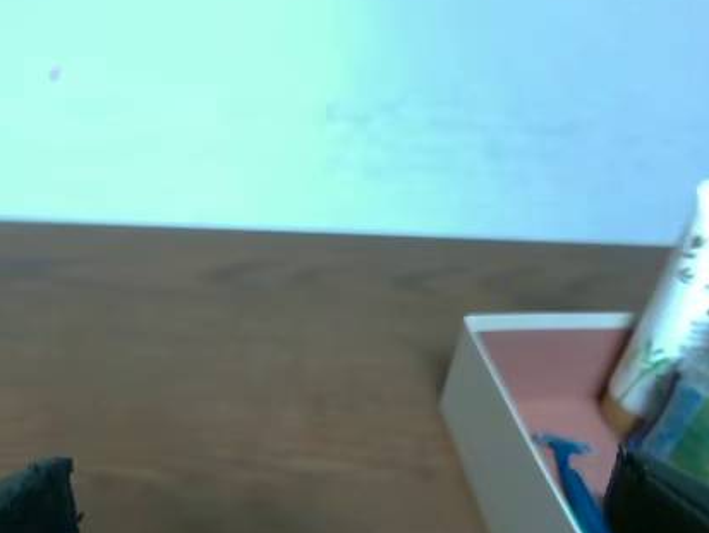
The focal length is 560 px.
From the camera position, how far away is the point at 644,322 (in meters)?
0.42

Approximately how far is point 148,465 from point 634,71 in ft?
2.02

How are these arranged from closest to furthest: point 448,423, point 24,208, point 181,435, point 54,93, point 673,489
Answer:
point 673,489 < point 181,435 < point 448,423 < point 54,93 < point 24,208

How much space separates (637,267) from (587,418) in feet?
0.98

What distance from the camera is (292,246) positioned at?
647 millimetres

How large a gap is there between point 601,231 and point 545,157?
0.14m

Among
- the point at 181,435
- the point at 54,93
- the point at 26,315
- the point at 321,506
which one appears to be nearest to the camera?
the point at 321,506

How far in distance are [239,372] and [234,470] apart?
3.92 inches

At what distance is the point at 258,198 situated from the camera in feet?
2.13

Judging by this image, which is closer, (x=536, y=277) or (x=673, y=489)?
(x=673, y=489)

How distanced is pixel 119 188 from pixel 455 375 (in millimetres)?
432

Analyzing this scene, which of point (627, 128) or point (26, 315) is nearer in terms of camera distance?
point (26, 315)

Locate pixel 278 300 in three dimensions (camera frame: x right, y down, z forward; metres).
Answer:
(-0.076, 0.034, 0.555)

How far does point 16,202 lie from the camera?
617mm

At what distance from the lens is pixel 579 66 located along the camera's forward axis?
610 mm

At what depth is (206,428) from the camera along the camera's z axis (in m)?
0.41

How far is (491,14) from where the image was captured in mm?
571

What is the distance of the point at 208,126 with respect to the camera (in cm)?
59.6

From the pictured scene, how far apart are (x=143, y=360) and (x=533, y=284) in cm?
41.8

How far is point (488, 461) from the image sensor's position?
0.36 metres

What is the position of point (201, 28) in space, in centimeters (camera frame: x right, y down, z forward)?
(-15.0, -23.2, 54.3)

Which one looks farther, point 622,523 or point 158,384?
point 158,384

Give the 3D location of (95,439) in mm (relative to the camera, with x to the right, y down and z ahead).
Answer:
(-187, 124, 389)
